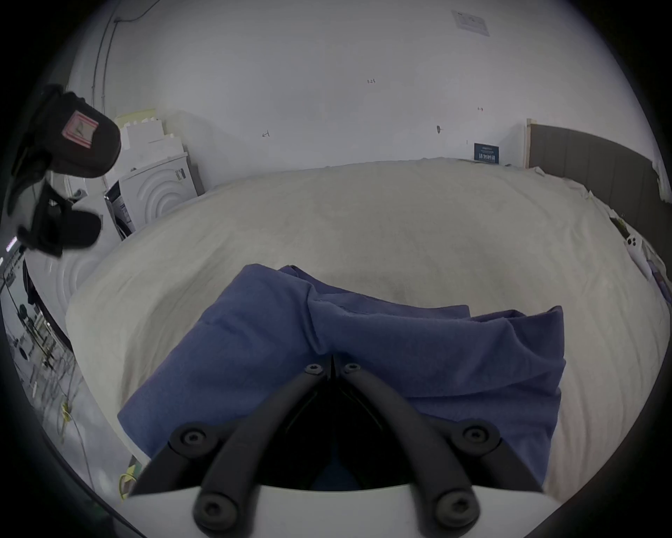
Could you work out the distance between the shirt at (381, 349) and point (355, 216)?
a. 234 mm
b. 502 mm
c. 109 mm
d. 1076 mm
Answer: a
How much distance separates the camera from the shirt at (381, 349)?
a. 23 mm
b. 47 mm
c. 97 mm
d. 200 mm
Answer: c
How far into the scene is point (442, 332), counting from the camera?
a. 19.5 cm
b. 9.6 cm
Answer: b
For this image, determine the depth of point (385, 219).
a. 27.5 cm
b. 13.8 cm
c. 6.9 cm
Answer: a
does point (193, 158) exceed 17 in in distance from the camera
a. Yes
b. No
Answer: a
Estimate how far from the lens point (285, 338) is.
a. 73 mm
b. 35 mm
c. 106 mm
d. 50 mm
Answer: c
